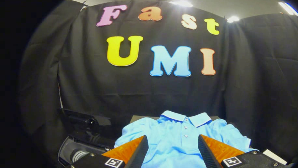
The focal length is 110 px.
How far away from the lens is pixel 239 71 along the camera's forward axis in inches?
29.25

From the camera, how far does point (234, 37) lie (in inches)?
31.77

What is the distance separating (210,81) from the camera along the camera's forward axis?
2.951 ft

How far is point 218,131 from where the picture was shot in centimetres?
22.7

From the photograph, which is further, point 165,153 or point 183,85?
point 183,85

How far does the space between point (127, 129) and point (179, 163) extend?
0.192 metres

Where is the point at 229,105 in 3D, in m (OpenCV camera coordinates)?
(0.759, 0.230, 0.793)

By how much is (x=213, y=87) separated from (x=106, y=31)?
47.19 inches

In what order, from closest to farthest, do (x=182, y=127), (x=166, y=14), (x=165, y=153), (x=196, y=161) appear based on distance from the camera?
(x=196, y=161), (x=165, y=153), (x=182, y=127), (x=166, y=14)

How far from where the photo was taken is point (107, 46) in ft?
2.791

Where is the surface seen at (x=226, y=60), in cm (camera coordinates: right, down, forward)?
(80.3, -31.9, 89.0)

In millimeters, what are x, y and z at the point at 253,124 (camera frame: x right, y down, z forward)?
(842, 380, 488)

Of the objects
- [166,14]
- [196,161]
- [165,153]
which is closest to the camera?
[196,161]

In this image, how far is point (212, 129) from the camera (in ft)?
0.819

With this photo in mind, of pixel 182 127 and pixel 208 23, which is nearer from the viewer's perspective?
pixel 182 127

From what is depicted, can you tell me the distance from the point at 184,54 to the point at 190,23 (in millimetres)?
429

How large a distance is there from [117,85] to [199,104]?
2.509 feet

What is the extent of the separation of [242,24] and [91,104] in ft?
6.089

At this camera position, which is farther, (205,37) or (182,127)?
(205,37)

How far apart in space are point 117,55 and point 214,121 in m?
0.885

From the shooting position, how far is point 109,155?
0.084 metres

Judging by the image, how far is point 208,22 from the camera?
87.3 centimetres

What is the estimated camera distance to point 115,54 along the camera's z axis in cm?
87.5
